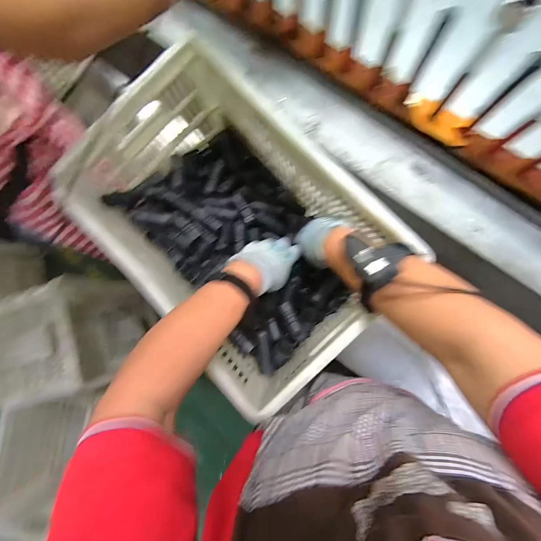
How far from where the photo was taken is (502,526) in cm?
15.1

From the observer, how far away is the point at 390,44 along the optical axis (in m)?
0.386

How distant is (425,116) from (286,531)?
533 millimetres

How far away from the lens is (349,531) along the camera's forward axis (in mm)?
173

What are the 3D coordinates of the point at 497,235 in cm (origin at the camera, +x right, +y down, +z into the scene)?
(34.0, -5.3, 43.1)

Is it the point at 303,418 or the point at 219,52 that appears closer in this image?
the point at 303,418

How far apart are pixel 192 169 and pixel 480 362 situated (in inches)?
22.70

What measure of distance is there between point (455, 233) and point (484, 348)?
0.277m

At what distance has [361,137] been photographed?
0.501 m

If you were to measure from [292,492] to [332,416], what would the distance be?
0.320 ft

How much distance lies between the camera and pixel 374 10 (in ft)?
1.174

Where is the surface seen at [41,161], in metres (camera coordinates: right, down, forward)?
(-0.399, -0.190, 0.500)

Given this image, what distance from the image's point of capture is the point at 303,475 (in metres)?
0.213

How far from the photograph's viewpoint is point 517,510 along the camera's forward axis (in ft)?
0.510

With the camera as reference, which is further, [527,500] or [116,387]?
[116,387]

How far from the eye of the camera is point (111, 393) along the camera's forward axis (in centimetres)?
25.0

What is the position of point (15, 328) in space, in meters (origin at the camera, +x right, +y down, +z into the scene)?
(-0.728, 0.167, 0.821)

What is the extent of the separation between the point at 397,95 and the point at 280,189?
0.258 metres

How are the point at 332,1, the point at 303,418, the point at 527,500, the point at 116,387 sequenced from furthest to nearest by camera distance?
the point at 332,1 → the point at 303,418 → the point at 116,387 → the point at 527,500

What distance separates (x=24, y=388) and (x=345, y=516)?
1.024m

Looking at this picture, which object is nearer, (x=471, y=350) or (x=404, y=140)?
(x=471, y=350)

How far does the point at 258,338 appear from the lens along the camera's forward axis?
473mm

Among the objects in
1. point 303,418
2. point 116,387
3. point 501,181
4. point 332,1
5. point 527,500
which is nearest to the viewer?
point 527,500
